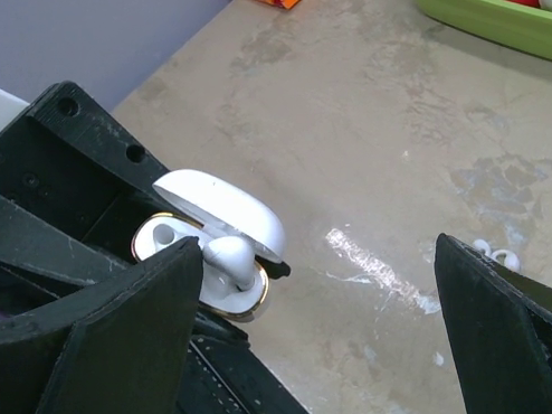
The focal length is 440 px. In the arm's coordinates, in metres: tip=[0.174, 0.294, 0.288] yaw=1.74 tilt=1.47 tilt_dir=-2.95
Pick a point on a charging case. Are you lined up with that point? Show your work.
Charging case: at (222, 210)
Spot straight below the gripper: (416, 387)
Gap right in the picture ≈ -0.029 m
Gap up in the picture ≈ 0.009 m
Picture right, in the arm's axes = (cos(yaw), sin(yaw)) = (cos(1.74), sin(1.74)) = (-0.168, 0.986)
Picture up, in the arm's axes = (-sin(yaw), cos(yaw)) = (-0.986, -0.168)
Move = gap right × picture right + gap up × picture up = -0.029 × (-0.168, 0.986) + 0.009 × (-0.986, -0.168) = (-0.004, -0.030) m
Goal = tip + move = (0.174, 0.294) + (-0.004, -0.030) = (0.170, 0.264) m
Distance to move = √((-0.004)² + (-0.030)²) = 0.030 m
Lined up (within 0.02 m)? 0.030 ≥ 0.02, so no
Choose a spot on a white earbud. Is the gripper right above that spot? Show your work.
White earbud: at (230, 253)
Spot straight below the gripper: (416, 387)
Gap right in the picture ≈ -0.026 m
Gap up in the picture ≈ -0.005 m, ignoring height (the point only appears above the landing spot because of the viewpoint)
Picture right, in the arm's axes = (cos(yaw), sin(yaw)) = (cos(1.74), sin(1.74)) = (-0.168, 0.986)
Picture up, in the arm's axes = (-sin(yaw), cos(yaw)) = (-0.986, -0.168)
Move = gap right × picture right + gap up × picture up = -0.026 × (-0.168, 0.986) + (-0.005) × (-0.986, -0.168) = (0.009, -0.025) m
Goal = tip + move = (0.174, 0.294) + (0.009, -0.025) = (0.183, 0.269) m
Distance to move = √(0.009² + (-0.025)²) = 0.027 m
Lined up (within 0.02 m)? 0.027 ≥ 0.02, so no
